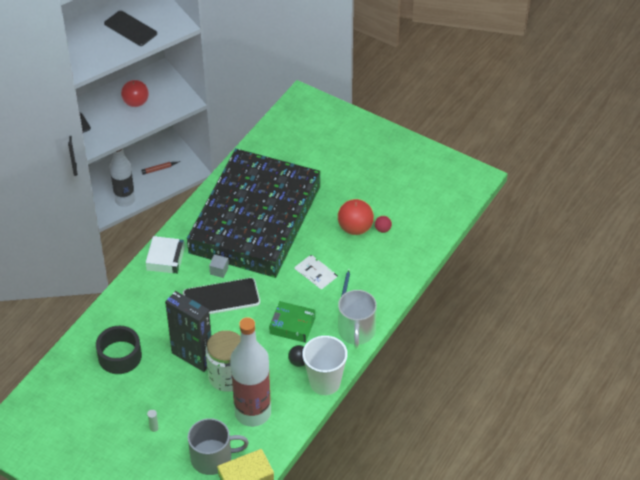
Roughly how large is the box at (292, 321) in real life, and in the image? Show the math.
Real size ≈ 8.4 cm
Edge pixels: (273, 317), (311, 326)
Apparent size = √((311 - 273)² + (326 - 317)²) = 39 px
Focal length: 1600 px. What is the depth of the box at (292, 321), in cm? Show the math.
Depth = focal length × real size / apparent size = 1600 × 8.4 / 39 = 344.6 cm
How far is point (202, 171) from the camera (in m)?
4.67
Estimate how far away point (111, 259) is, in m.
4.48
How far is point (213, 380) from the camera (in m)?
3.32
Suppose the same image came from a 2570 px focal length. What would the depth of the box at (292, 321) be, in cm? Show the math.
Depth = focal length × real size / apparent size = 2570 × 8.4 / 39 = 553.5 cm
